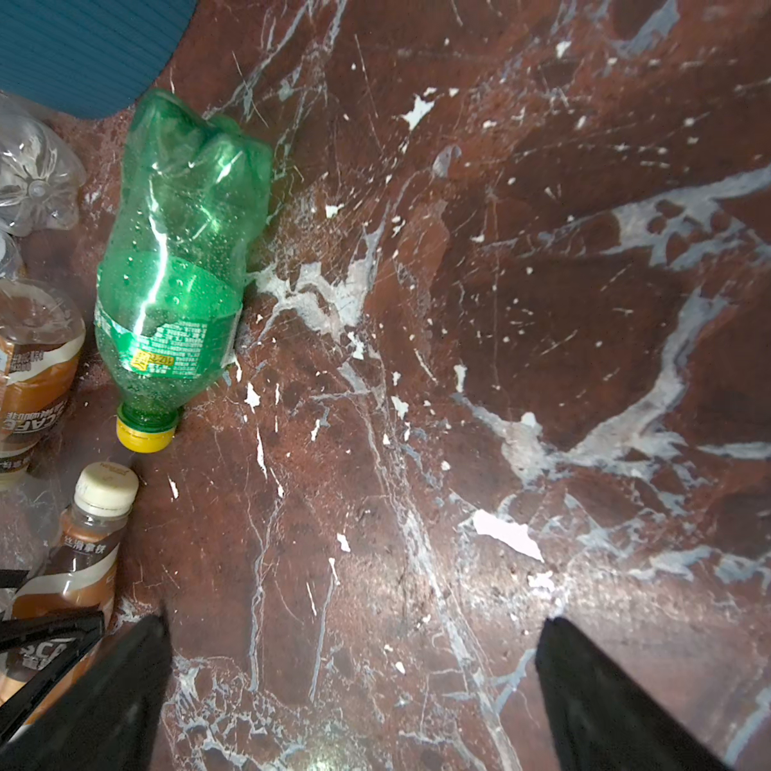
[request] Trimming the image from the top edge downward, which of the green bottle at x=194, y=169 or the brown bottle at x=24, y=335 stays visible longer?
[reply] the brown bottle
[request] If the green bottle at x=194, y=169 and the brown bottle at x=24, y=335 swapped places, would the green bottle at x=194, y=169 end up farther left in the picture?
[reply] yes
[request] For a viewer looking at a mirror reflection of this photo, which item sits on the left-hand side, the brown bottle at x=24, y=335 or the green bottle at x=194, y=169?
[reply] the green bottle
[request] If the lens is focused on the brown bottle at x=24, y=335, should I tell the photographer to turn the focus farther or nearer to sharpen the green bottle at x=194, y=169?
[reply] nearer
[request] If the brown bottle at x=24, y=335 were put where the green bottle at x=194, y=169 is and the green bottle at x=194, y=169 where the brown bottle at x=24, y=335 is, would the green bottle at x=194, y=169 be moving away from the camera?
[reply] yes
